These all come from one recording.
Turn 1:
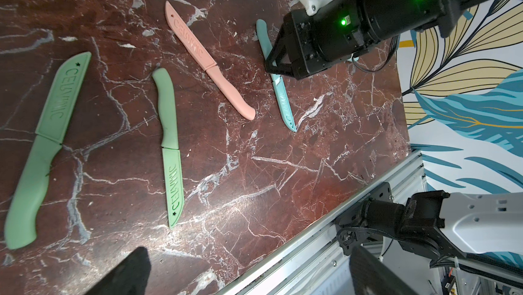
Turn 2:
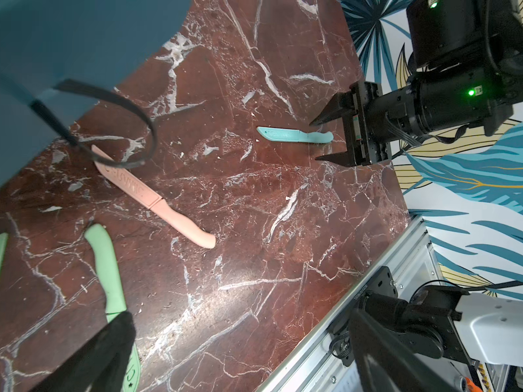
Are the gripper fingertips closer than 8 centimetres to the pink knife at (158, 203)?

No.

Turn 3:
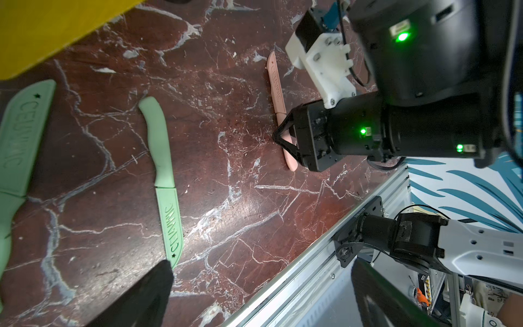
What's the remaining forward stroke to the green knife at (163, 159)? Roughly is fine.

11 centimetres ahead.

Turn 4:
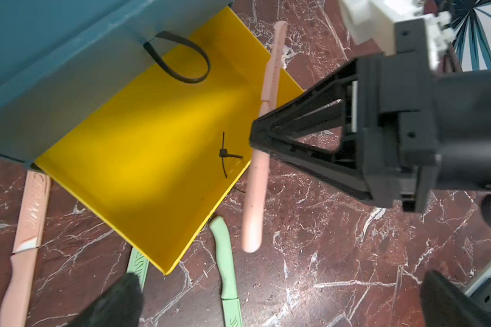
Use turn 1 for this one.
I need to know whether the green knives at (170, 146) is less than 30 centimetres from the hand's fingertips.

Yes.

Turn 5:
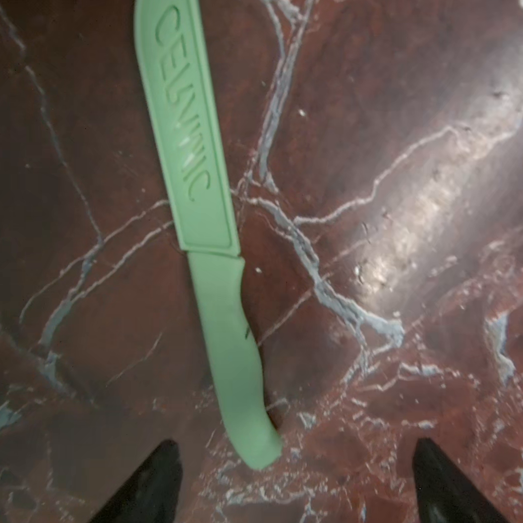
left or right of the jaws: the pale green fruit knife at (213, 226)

Left!

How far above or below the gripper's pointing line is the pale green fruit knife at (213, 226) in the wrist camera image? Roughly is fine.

Nudge it 5 centimetres up.

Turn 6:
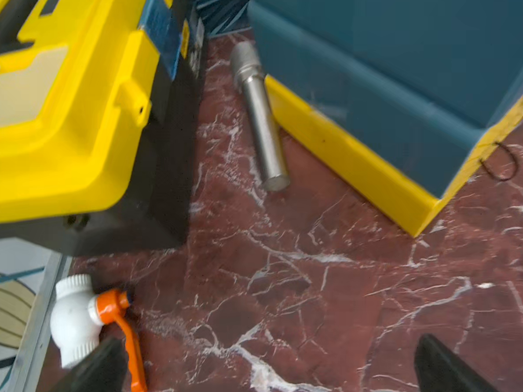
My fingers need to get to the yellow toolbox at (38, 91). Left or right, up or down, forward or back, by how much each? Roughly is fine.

16 centimetres to the left, 5 centimetres up and 14 centimetres forward.

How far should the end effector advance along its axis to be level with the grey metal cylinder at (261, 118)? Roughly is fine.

The grey metal cylinder at (261, 118): 28 centimetres.

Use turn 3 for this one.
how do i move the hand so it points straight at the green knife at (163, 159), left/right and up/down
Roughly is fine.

10 centimetres to the left and 1 centimetre up, roughly.

